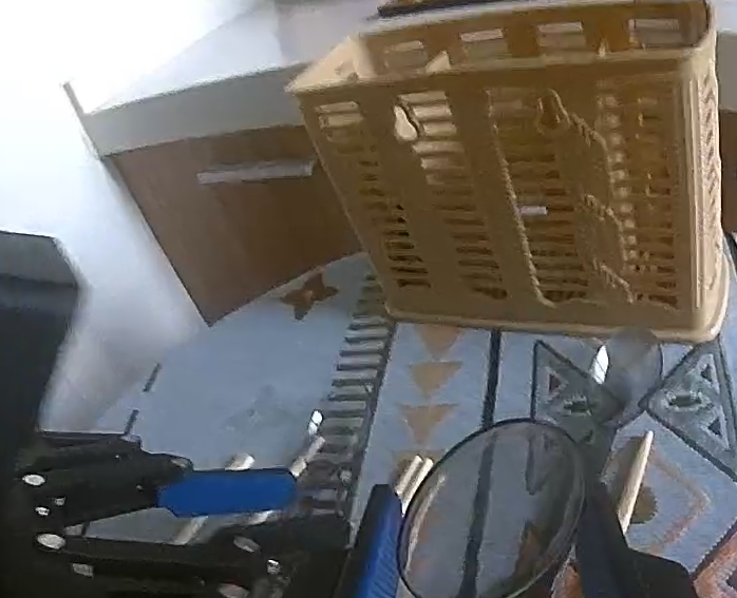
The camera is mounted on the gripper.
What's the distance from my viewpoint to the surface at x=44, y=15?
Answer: 58.6 centimetres.
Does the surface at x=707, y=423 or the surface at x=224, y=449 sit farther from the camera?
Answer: The surface at x=224, y=449.
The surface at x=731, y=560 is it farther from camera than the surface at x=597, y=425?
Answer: No.
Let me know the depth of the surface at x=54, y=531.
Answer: 17.6 centimetres.
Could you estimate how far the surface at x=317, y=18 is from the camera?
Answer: 58.7 centimetres.
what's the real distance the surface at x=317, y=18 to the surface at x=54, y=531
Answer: 53.3 centimetres.
